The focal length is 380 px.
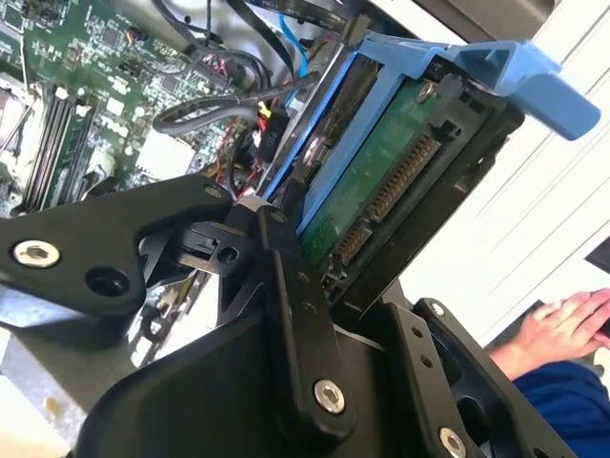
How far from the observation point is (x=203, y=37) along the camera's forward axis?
32.0cm

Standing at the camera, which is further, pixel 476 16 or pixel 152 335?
pixel 152 335

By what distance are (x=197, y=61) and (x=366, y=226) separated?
11.18 inches

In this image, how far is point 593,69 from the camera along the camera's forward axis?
33.3 cm

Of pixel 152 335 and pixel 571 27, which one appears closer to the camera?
pixel 571 27

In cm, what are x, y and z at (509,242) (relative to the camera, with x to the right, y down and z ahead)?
(22.9, 1.7, 41.7)

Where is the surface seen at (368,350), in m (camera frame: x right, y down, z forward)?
(0.016, 0.031, 0.093)

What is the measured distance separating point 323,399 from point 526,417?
2.28 inches

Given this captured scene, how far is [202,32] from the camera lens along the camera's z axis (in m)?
0.318

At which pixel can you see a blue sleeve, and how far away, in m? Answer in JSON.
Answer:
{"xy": [562, 411], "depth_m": 0.650}

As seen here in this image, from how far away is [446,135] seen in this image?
0.292 feet

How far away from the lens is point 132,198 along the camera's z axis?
0.091 metres

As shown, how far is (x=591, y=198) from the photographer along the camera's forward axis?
38.9 centimetres

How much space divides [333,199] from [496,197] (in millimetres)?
334

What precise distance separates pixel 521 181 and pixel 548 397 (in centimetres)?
49.4

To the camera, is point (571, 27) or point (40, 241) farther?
point (571, 27)

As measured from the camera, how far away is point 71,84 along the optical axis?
0.338m

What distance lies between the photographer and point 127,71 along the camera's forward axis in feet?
1.088
